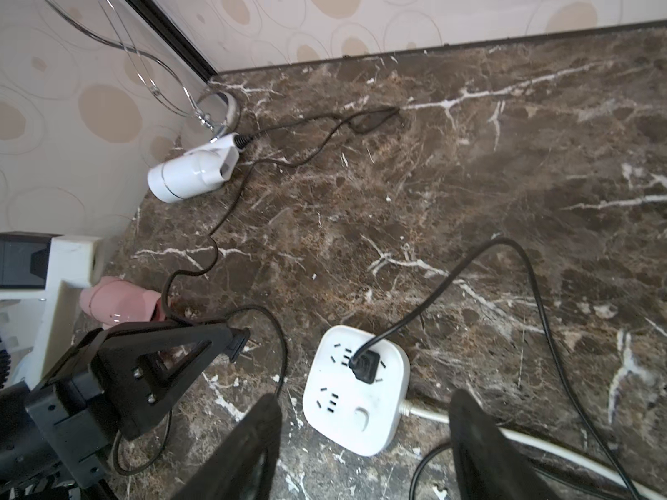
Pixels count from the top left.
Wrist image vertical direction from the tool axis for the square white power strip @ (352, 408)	down
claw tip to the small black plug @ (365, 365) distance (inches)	7
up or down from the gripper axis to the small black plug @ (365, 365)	down
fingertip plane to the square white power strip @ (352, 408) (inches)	4
